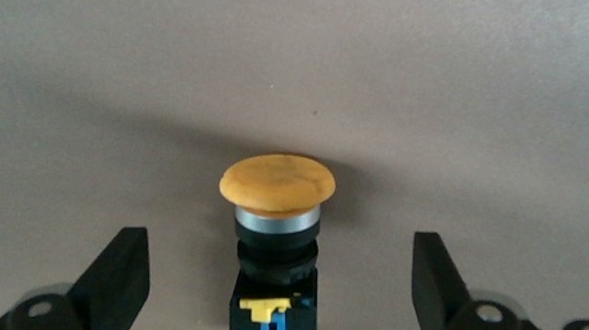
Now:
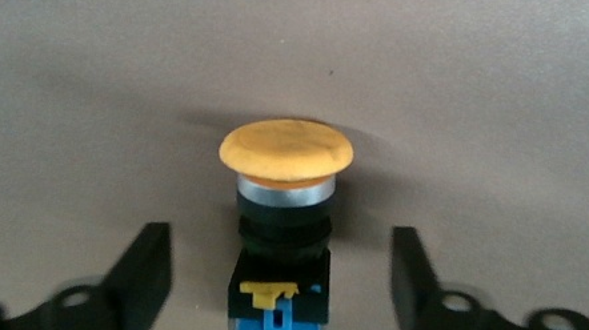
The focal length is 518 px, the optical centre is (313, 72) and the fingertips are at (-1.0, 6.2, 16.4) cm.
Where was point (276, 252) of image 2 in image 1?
[270, 272]
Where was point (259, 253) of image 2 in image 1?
[255, 273]
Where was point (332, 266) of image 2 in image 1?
[319, 282]
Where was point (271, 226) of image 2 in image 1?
[265, 250]
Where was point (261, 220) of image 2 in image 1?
[257, 244]
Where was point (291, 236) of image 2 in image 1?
[283, 257]
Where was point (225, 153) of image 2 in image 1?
[225, 188]
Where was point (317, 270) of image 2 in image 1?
[306, 287]
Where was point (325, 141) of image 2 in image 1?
[312, 175]
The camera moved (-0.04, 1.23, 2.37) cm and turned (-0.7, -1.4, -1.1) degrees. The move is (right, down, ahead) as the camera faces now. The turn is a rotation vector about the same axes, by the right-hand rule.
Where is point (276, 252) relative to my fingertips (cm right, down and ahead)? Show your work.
In image 1: (270, 272)
Lens distortion: small
Without the rotation = (270, 272) rotated by (0.7, 1.4, 1.1) degrees = (279, 264)
Parallax in y = 264 - 252 = 12 px
Pixels from centre = 264 - 72 = 192 px
Depth = (focal length * move down - pixels from centre * move ahead) / parallax = (518 * 1.23 - 192 * 2.37) / 12 = (637.14 - 455.04) / 12 = 182.1 / 12 = 15.2 cm
Right of the camera = (x - centre x) * depth / focal length = (276 - 313) * 15.2 / 518 = -1.1 cm
Down from the camera = (y - centre y) * depth / focal length = (252 - 72) * 15.2 / 518 = 5.3 cm
From the fingertips = (right, down, depth) - fingertips = (-1.1, 5.3, 15.2) - (-1.0, 6.2, 16.4) = (-0.1, -0.9, -1.2) cm
Would closing now pinch that exact spot? yes
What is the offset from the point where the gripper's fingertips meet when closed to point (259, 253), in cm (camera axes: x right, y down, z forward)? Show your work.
In image 1: (255, 273)
Lens distortion: small, but the point shifts too little to triangulate reliably
Depth ≈ 14.7 cm
Right of the camera = (x - centre x) * depth / focal length = (259 - 313) * 14.7 / 518 = -1.5 cm
Down from the camera = (y - centre y) * depth / focal length = (253 - 72) * 14.7 / 518 = 5.1 cm
From the fingertips = (right, down, depth) - fingertips = (-1.5, 5.1, 14.7) - (-1.0, 6.2, 16.4) = (-0.5, -1.1, -1.7) cm
Would closing now pinch that exact spot? maybe
